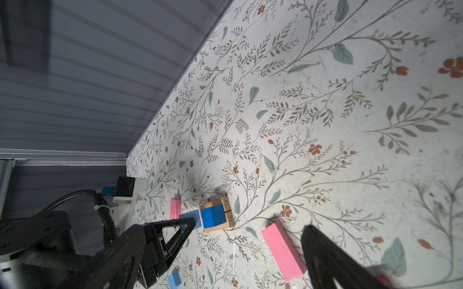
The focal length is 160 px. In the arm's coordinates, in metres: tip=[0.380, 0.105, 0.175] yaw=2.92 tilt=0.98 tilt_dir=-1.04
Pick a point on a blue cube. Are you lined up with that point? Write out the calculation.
Blue cube: at (174, 279)
Where the gripper would land, going straight down: (313, 200)
Offset right in the picture ≈ -0.325 m
Offset up in the picture ≈ -0.204 m
Picture right, in the arm's axes = (cos(yaw), sin(yaw)) = (cos(2.92), sin(2.92)) = (-0.976, 0.220)
Picture up, in the arm's axes = (-sin(yaw), cos(yaw)) = (-0.220, -0.976)
Move = offset right · picture right + offset up · picture up = -0.325 · (-0.976, 0.220) + (-0.204) · (-0.220, -0.976) = (0.362, 0.128) m
Goal = tip + move = (0.380, 0.105) + (0.362, 0.128) = (0.742, 0.233) m
Distance to move = √(0.362² + 0.128²) = 0.384 m
Lined up (within 0.02 m)? 0.384 ≥ 0.02, so no
